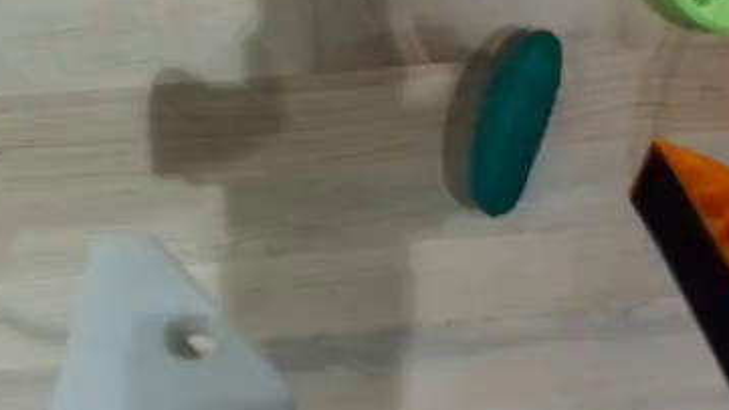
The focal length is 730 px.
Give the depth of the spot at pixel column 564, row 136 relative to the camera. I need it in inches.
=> around 15.3 inches
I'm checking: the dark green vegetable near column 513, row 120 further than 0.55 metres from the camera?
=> no
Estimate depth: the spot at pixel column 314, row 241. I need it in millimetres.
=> around 369 millimetres
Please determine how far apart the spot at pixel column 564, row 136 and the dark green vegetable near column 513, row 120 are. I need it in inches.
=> around 1.8 inches
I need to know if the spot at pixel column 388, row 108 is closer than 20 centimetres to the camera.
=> no
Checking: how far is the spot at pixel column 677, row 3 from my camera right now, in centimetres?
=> around 37.3 centimetres
